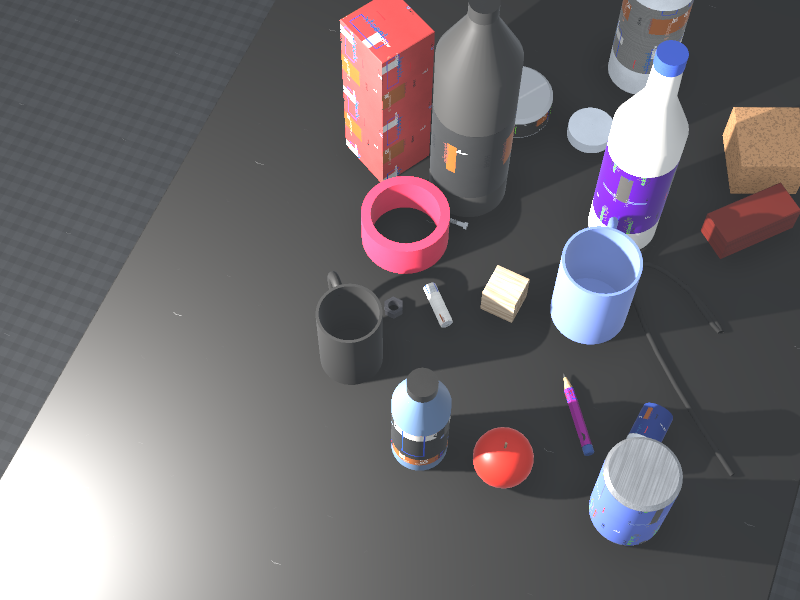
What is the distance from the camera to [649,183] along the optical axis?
4.377 feet

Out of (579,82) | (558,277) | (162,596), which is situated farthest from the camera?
(579,82)

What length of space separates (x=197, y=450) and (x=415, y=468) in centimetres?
22.5

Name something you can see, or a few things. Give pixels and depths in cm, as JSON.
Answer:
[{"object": "battery", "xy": [438, 305], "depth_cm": 140.8}]

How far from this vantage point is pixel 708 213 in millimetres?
1438

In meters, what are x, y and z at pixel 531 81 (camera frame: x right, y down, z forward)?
(0.153, -0.255, 1.525)

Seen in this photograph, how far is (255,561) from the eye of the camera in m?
1.29

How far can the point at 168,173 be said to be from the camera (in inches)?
90.92

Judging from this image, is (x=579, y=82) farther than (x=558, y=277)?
Yes

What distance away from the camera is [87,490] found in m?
1.32

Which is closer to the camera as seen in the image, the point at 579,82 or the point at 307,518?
the point at 307,518

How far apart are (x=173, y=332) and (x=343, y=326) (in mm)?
184

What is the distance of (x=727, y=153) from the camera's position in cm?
150.9

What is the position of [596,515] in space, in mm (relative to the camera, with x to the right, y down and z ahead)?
(192, 211, 1282)

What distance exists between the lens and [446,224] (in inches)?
55.78

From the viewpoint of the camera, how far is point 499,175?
1.43 metres

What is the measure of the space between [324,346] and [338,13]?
0.50m

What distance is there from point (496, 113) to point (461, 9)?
1.163 ft
